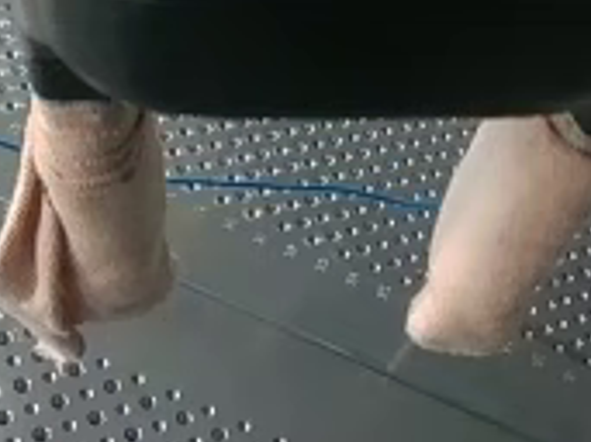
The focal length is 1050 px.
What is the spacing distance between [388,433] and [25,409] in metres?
0.190

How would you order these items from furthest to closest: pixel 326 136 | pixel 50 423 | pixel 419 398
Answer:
pixel 326 136, pixel 419 398, pixel 50 423

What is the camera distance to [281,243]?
2.043ft

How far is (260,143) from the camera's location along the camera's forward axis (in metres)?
0.671

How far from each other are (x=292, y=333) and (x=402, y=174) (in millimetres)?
160

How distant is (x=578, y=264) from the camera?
0.689m

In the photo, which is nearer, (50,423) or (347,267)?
(50,423)

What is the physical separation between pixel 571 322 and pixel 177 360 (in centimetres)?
25.4

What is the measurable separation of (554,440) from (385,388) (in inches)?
3.95

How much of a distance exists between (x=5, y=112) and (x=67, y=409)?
201 mm

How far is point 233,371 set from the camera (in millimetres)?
556

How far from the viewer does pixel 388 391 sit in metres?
0.579

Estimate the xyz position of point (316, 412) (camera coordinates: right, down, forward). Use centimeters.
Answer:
(1.1, 10.1, 55.6)

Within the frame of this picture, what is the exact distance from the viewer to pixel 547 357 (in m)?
0.631

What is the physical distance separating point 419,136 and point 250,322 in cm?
21.3

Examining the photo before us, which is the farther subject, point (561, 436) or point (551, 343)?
point (551, 343)

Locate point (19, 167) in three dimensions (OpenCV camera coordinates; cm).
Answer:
(-15.9, -3.1, 59.6)

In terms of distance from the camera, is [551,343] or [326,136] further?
[326,136]

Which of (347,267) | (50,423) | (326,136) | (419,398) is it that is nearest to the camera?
(50,423)

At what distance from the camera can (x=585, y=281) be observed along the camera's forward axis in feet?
2.237

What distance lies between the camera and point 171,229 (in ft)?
1.977

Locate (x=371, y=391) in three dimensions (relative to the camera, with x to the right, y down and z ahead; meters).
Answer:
(0.041, 0.093, 0.575)

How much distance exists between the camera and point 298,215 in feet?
2.100
